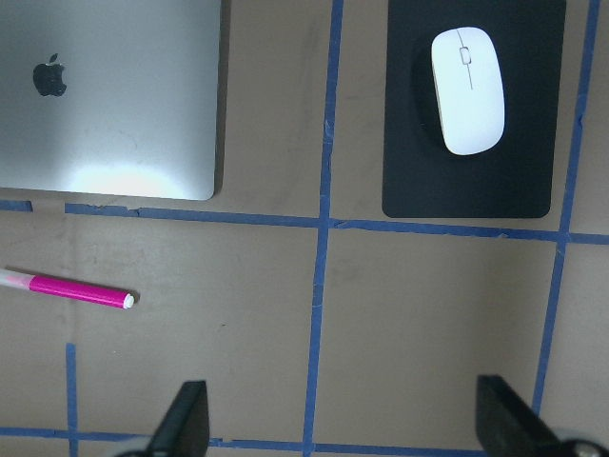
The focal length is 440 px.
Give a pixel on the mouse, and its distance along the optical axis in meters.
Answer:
[467,89], 0.392 meters

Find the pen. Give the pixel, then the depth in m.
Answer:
(70, 286), 0.429 m

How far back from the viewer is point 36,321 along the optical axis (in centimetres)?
44.4

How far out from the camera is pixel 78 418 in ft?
1.507

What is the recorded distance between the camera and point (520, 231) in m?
0.437

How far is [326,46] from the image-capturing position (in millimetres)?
407

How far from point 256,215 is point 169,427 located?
320mm

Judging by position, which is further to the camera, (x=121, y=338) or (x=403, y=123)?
(x=121, y=338)

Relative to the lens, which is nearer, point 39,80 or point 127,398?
point 39,80

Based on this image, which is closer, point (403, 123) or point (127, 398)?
point (403, 123)

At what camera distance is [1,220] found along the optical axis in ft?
1.404

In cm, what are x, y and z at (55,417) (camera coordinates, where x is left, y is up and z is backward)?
(26.2, -19.7, -45.9)

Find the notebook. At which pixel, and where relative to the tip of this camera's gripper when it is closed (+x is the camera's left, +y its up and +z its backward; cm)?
[114,95], offset (18.7, 17.9, -24.4)

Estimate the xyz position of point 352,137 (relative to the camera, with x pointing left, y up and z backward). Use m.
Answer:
(-0.044, 0.086, -0.420)

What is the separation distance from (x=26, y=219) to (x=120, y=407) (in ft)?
0.694

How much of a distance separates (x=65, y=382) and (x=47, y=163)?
0.223m

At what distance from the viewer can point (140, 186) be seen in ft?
1.367

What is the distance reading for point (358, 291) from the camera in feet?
1.453

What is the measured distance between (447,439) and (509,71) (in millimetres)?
377

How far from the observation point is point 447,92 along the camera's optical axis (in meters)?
0.393
